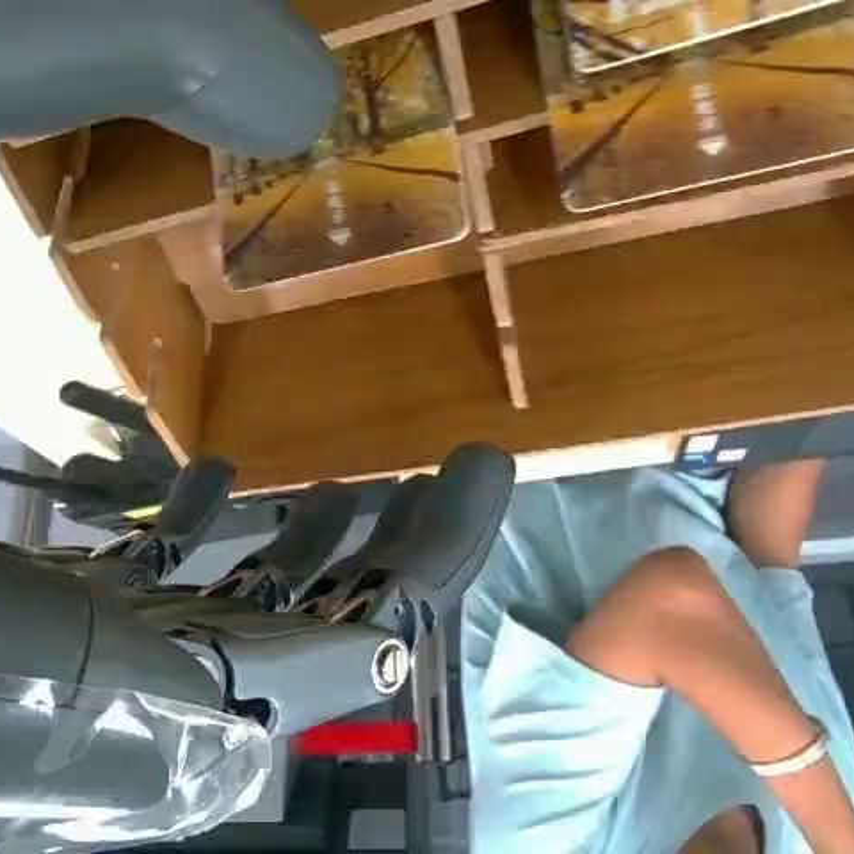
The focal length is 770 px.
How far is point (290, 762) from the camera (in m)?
1.002
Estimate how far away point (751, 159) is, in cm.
13.8
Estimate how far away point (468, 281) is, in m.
0.232
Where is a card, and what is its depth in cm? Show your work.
Pixel: (356, 203)
Edge pixels: (216, 185), (454, 130)
Apparent size = sqrt((454 - 216)^2 + (185 - 130)^2) = 244 px
Real size: about 5.3 cm
Depth = focal length * real size / apparent size = 770 * 5.3 / 244 = 16.7 cm
